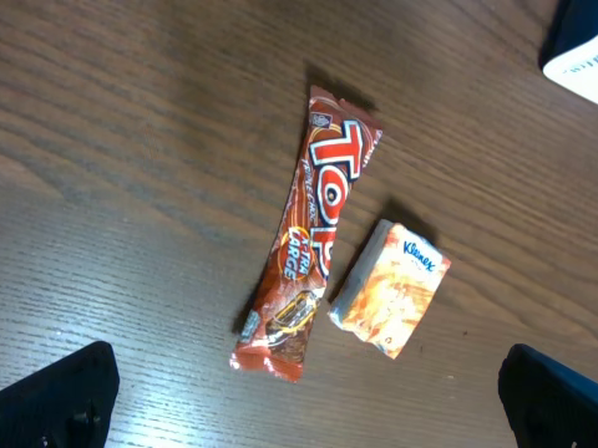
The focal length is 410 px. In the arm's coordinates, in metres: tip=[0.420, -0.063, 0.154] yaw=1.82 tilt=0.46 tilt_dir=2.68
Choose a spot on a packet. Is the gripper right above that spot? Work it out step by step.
Packet: pixel (343, 136)
Spot straight below the gripper: (222, 252)
Error right in the picture ≈ 0.062 m
Error up in the picture ≈ 0.069 m
Picture right, in the arm's axes = (cos(yaw), sin(yaw)) = (cos(1.82), sin(1.82)) = (-0.247, 0.969)
Picture up, in the arm's axes = (-sin(yaw), cos(yaw)) = (-0.969, -0.247)
Move = error right * picture right + error up * picture up = 0.062 * (-0.247, 0.969) + 0.069 * (-0.969, -0.247) = (-0.082, 0.043) m
New position = tip + move = (0.420, -0.063) + (-0.082, 0.043) = (0.338, -0.020) m
Length of the move = sqrt((-0.082)^2 + 0.043^2) = 0.093 m
Lined up (within 0.02 m)? 0.093 >= 0.02, so no
